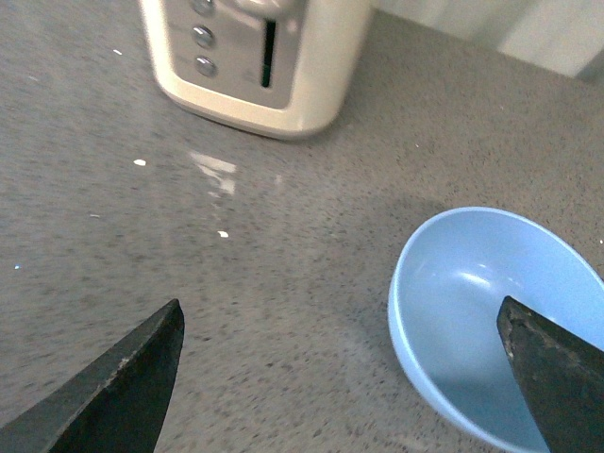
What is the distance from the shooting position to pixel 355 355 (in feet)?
0.745

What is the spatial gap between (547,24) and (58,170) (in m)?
0.486

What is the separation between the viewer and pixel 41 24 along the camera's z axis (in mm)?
328

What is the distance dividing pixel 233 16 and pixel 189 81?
64mm

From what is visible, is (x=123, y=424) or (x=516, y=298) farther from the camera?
(x=516, y=298)

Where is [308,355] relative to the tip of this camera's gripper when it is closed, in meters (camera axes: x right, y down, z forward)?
(-0.005, 0.051, 0.121)

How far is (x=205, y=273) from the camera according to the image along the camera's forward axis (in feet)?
0.778

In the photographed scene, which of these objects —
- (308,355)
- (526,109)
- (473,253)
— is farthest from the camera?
(526,109)

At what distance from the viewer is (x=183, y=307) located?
224mm

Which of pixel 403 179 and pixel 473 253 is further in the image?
pixel 403 179

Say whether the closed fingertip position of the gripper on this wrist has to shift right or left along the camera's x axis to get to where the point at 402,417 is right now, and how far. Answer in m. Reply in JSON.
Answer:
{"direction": "right", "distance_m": 0.049}

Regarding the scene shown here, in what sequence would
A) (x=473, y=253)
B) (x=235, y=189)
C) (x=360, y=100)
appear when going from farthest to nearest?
(x=360, y=100) > (x=235, y=189) > (x=473, y=253)

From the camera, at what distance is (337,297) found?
0.244 m

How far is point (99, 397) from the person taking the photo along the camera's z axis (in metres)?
0.065

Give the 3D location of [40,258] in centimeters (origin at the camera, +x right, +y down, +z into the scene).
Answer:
(-15.6, 1.6, 22.3)

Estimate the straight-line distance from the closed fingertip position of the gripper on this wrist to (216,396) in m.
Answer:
0.133

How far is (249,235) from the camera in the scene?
0.841 feet

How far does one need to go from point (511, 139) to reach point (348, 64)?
0.691 feet

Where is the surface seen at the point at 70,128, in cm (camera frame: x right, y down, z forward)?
(-17.1, -7.6, 27.5)

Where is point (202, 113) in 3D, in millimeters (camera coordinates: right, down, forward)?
(-74, -89, 282)

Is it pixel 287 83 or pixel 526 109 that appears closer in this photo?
pixel 287 83

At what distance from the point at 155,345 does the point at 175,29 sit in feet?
0.705

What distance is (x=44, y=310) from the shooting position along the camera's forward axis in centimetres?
20.9

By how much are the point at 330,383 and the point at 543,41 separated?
438 mm

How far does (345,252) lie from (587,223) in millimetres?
222

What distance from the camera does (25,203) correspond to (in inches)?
9.42

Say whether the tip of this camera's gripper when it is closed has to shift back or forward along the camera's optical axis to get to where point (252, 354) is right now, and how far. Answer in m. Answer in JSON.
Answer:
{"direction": "forward", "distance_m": 0.115}
